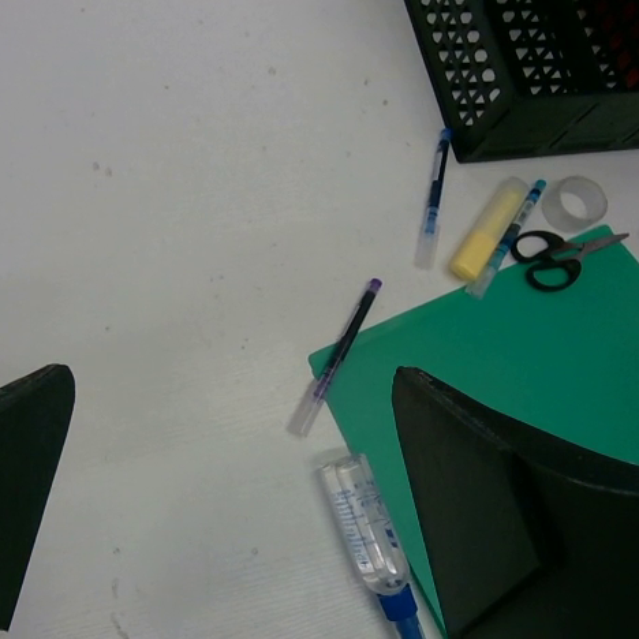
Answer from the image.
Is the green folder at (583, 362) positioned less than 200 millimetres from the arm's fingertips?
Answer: no
